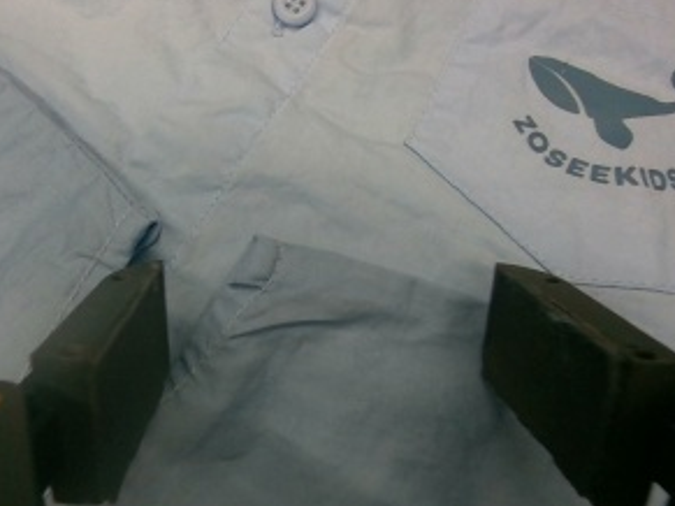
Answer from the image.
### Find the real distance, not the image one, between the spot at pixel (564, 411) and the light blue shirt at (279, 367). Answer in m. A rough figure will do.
Estimated: 0.05 m.

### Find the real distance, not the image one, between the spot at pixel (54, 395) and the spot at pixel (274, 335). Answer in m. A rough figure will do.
Estimated: 0.05 m.

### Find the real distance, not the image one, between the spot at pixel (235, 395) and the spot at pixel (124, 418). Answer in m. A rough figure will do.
Estimated: 0.03 m.

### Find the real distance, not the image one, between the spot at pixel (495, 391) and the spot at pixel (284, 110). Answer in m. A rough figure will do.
Estimated: 0.08 m.

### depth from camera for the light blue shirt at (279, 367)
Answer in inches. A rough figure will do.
4 in or so.

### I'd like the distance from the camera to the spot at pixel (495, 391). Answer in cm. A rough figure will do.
It's 9 cm away.

